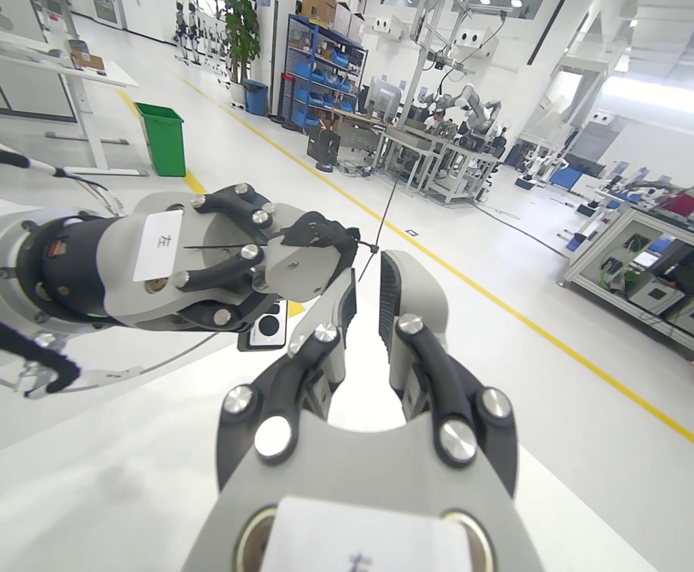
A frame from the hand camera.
Looking at the green bin seen at (161, 138) and the spot at pixel (590, 543), what sits nearer the lens is the spot at pixel (590, 543).
Depth comparison of the spot at pixel (136, 287) and the spot at pixel (572, 160): the farther is the spot at pixel (572, 160).
By my estimate, the spot at pixel (499, 180) is 568 centimetres from the camera.
